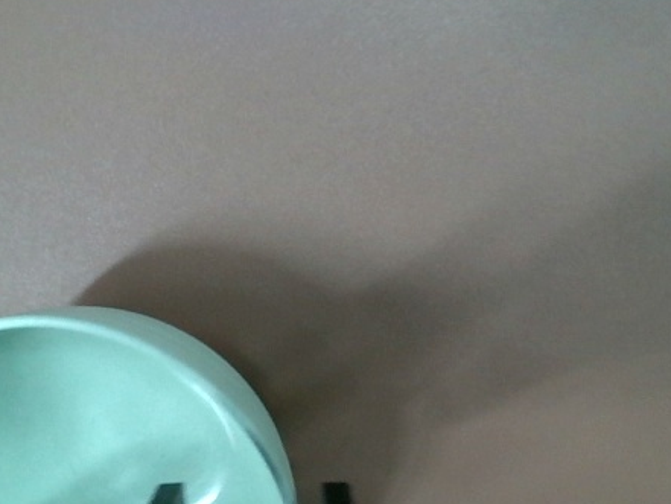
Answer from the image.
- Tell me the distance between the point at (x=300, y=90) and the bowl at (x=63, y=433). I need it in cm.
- Around 13.1 centimetres.
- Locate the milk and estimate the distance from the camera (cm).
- I can't tell, because I don't see any milk.
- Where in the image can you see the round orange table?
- I can't answer that: there isn't a round orange table in the photo.
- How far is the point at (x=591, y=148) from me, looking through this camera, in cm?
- Around 17.7 centimetres.
